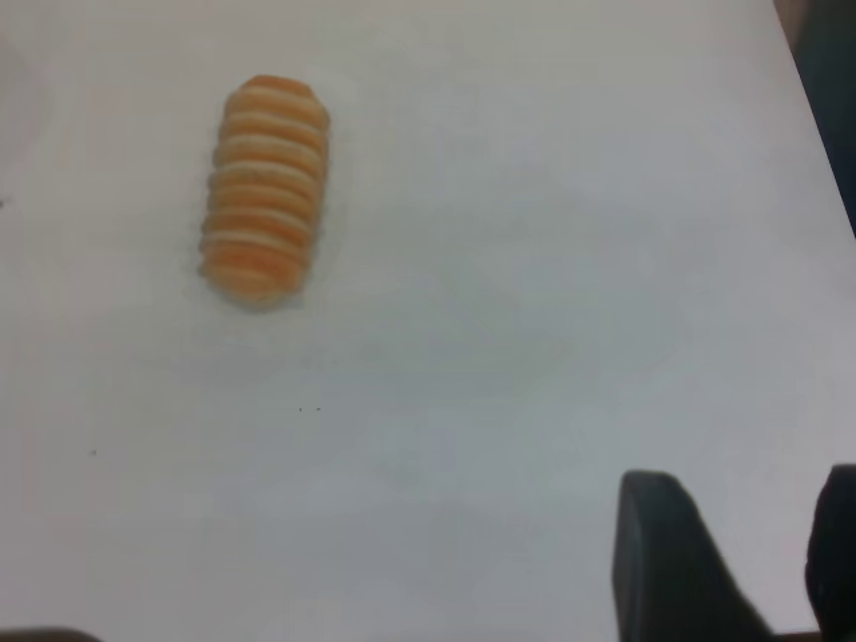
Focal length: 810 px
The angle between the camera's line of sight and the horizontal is 64 deg.
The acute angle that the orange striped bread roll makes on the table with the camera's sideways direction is 86 deg.
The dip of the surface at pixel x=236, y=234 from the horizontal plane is 11 deg.
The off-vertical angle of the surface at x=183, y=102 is 90 deg.
